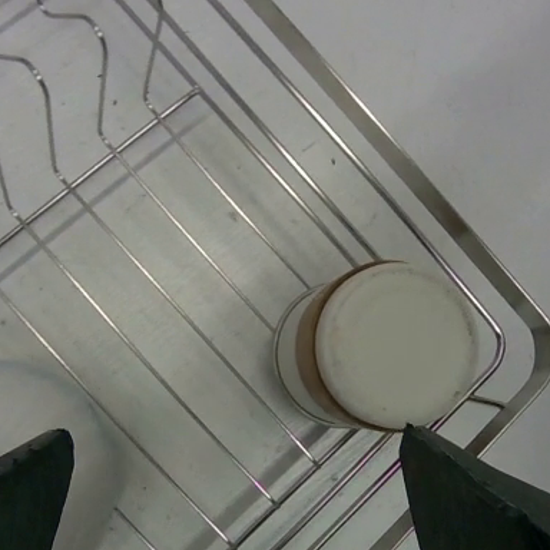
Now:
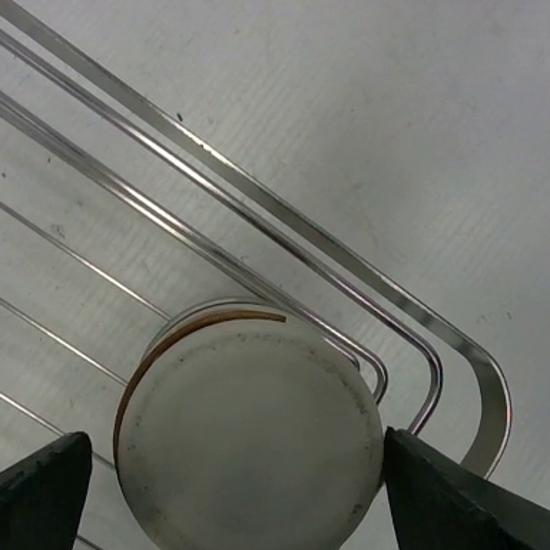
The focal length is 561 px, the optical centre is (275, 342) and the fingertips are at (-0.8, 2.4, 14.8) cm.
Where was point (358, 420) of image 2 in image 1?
[463, 335]
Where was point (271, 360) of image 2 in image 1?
[411, 285]
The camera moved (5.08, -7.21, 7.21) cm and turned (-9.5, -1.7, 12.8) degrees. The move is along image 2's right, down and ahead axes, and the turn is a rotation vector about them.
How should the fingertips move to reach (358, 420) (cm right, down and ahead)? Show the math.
Same point in image 1: (463, 335)
Lens distortion: small
Corrected for the turn = (463, 335) rotated by (9.5, 1.7, -12.8) degrees = (469, 196)
Shift in y = 196 − 420 = -224 px
Pixels from centre = 196 − 342 = -146 px
Depth = (focal length × move down − pixels from centre × move ahead) / shift = (561 × (-7.21) − (-146) × 7.21) / (-224) = (-4044.81 − (-1052.66)) / (-224) = -2992.15 / (-224) = 13.4 cm
Right of the camera = (x − centre x) × depth / focal length = (358 − 275) × 13.4 / 561 = 2.0 cm
Down from the camera = (y − centre y) × depth / focal length = (420 − 342) × 13.4 / 561 = 1.9 cm
From the fingertips = (right, down, depth) − fingertips = (2.0, 1.9, 13.4) − (-0.8, 2.4, 14.8) = (2.8, -0.5, -1.4) cm
Between the fingers? maybe
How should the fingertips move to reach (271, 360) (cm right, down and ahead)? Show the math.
Same point in image 1: (411, 285)
Lens distortion: small
Corrected for the turn = (411, 285) rotated by (9.5, 1.7, -12.8) degrees = (406, 156)
Shift in y = 156 − 360 = -204 px
Pixels from centre = 156 − 342 = -186 px
Depth = (focal length × move down − pixels from centre × move ahead) / shift = (561 × (-7.21) − (-186) × 7.21) / (-204) = (-4044.81 − (-1341.06)) / (-204) = -2703.75 / (-204) = 13.3 cm
Right of the camera = (x − centre x) × depth / focal length = (271 − 275) × 13.3 / 561 = -0.1 cm
Down from the camera = (y − centre y) × depth / focal length = (360 − 342) × 13.3 / 561 = 0.4 cm
From the fingertips = (right, down, depth) − fingertips = (-0.1, 0.4, 13.3) − (-0.8, 2.4, 14.8) = (0.7, -2.0, -1.5) cm
Between the fingers? no
